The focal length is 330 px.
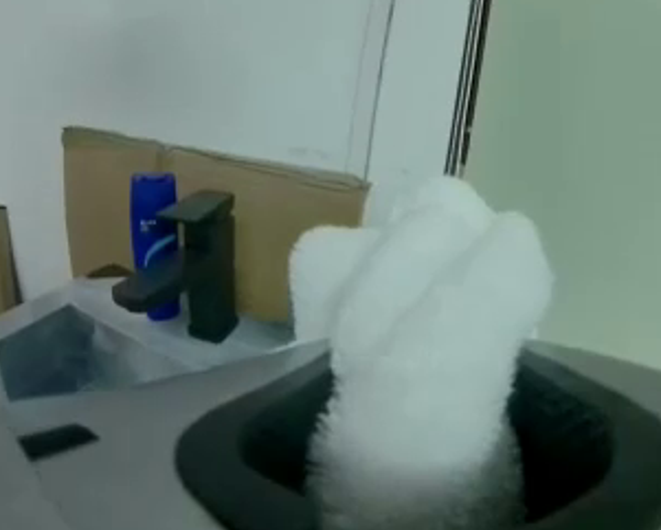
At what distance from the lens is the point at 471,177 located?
50.8 cm

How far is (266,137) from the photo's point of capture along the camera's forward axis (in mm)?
439

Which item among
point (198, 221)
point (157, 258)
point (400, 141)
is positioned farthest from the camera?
point (157, 258)

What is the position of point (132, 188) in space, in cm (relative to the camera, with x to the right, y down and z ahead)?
(-23.3, -7.7, 37.5)

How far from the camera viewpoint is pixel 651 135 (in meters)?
0.390

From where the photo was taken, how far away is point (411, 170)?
1.215 feet

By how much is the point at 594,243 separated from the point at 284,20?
64.9 centimetres

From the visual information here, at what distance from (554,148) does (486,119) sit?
5.35 inches

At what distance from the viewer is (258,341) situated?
433 mm

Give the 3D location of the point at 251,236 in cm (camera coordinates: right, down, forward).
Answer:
(-10.5, -3.6, 45.6)

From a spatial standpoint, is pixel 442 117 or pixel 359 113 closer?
pixel 442 117

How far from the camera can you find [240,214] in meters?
0.451

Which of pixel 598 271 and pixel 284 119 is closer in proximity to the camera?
pixel 284 119

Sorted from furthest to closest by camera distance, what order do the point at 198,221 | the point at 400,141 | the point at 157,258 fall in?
1. the point at 157,258
2. the point at 400,141
3. the point at 198,221

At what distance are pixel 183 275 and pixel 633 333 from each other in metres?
0.832

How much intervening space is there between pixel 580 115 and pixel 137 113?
29.69 inches

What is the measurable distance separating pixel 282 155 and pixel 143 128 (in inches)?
10.08

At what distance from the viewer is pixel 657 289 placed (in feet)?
1.648

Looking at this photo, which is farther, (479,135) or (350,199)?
(479,135)

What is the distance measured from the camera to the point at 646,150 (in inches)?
15.91

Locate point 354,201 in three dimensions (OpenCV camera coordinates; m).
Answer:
(0.027, -0.074, 0.392)

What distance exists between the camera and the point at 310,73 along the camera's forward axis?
38.8 centimetres

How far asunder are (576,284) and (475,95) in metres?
0.419
